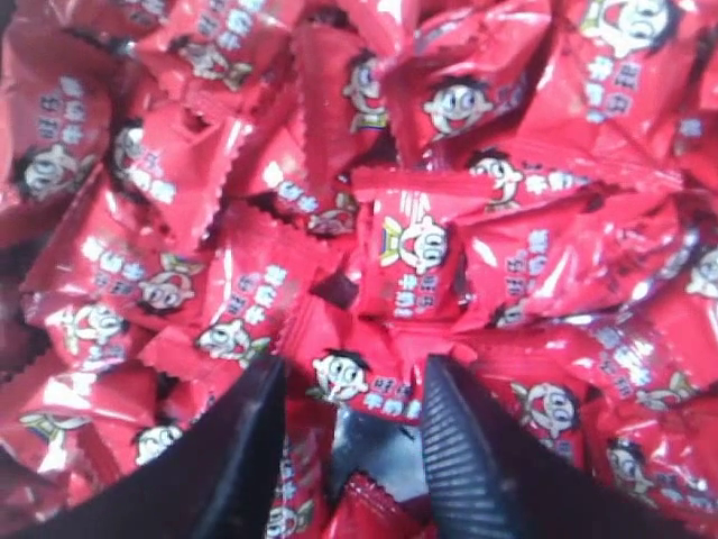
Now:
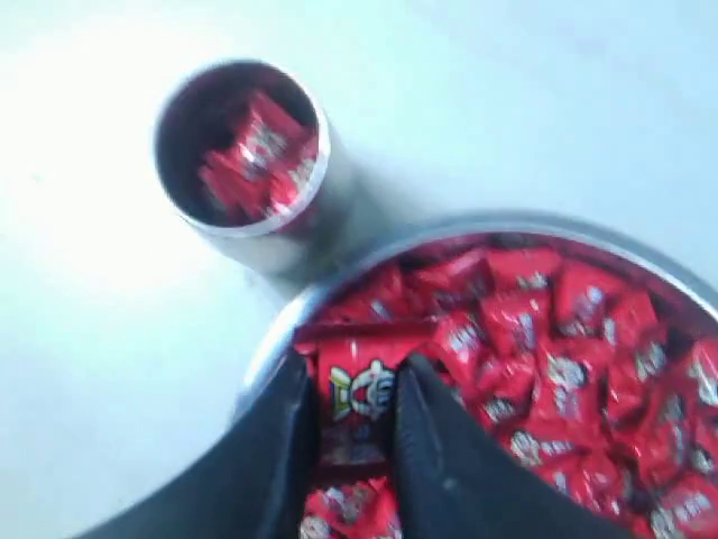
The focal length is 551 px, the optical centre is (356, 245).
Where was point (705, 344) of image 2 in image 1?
out of view
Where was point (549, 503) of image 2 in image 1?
on the gripper
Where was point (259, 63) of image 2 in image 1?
out of view
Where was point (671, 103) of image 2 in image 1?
out of view
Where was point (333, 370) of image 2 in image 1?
moved
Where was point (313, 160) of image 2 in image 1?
out of view
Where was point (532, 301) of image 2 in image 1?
out of view
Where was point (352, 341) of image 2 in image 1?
moved
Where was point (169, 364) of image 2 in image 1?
out of view
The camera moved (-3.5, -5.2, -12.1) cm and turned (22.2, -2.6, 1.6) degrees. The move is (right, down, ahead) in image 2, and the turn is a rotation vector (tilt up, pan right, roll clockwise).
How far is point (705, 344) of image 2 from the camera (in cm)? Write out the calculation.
Match in image 1: out of view, so can't triangulate
Depth: about 22.0 cm
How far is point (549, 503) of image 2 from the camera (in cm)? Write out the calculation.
Match in image 1: it moves with the camera, so can't triangulate
Depth: about 6.6 cm
